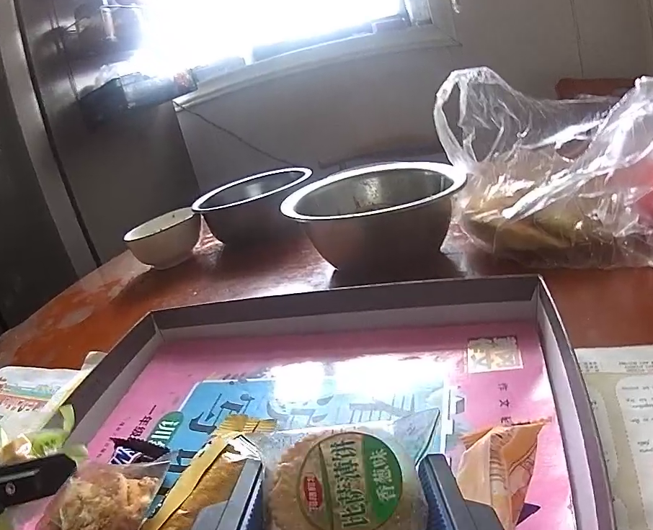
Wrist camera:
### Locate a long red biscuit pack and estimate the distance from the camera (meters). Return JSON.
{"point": null, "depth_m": null}

### Find the distance between the orange packet near (498, 461) and the camera. I need it in meters. Return JSON.
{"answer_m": 0.115}

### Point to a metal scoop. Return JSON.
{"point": null}

### Locate a green label and estimate the distance from the camera (meters). Return JSON.
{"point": [343, 494], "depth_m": 0.091}

